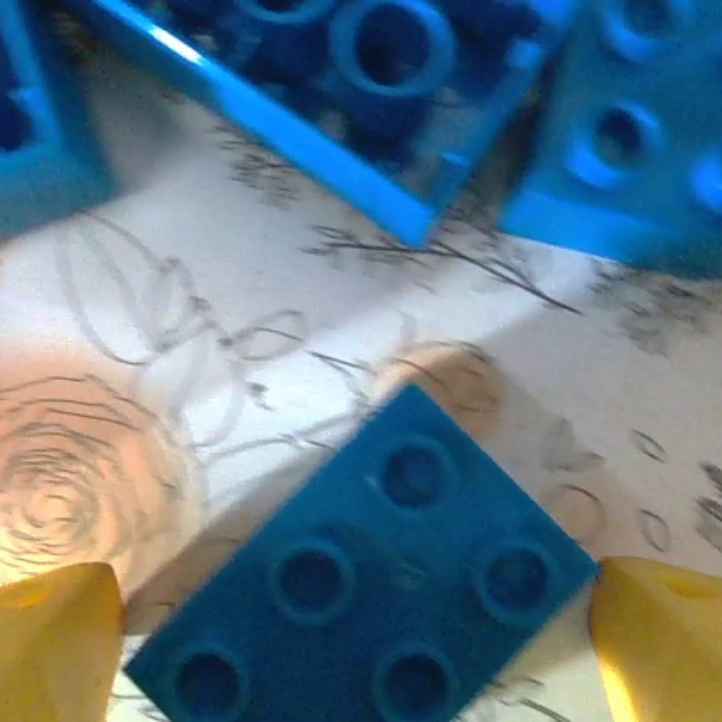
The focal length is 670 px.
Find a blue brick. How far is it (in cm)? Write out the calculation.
Location: (404, 574)
Opposite edges: (266, 525), (455, 714)
Apparent size = √((455 − 266)² + (714 − 525)²) = 267 px
True size ≈ 3.0 cm
Distance from the camera = focal length × true size ÷ apparent size = 670 × 3.0 ÷ 267 = 7.5 cm
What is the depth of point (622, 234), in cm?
8.5
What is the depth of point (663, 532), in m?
0.095
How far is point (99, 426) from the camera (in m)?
0.096
